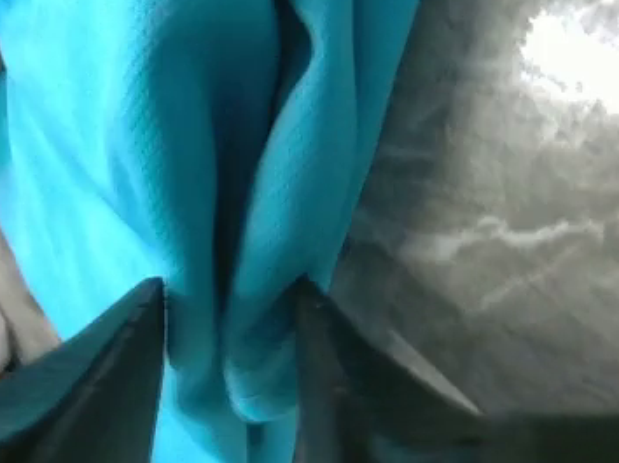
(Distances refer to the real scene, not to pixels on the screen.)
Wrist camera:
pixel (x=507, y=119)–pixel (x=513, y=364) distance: 0.045 m
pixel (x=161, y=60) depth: 0.107 m
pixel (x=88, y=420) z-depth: 0.084 m
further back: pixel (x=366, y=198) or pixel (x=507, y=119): pixel (x=366, y=198)
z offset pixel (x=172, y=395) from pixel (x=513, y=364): 0.029 m
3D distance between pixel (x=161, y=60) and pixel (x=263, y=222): 0.033 m
